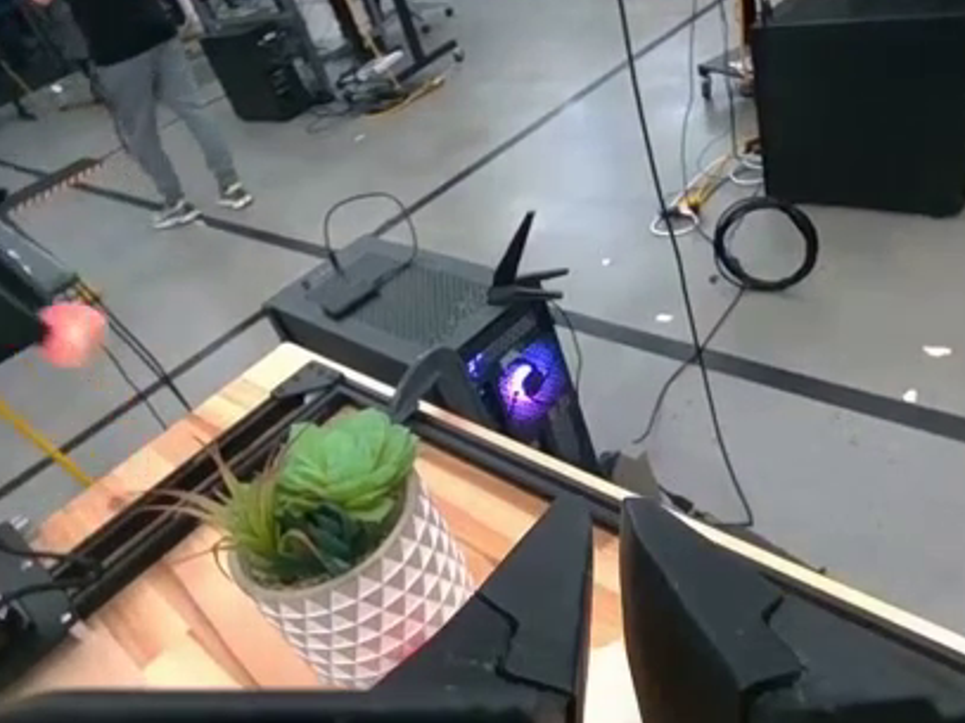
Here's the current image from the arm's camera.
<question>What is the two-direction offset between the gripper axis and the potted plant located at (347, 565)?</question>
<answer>It's 12.4 centimeters left and 19.8 centimeters down.</answer>
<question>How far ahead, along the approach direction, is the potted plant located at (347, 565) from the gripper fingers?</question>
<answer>29.8 centimeters from the fingertips.</answer>
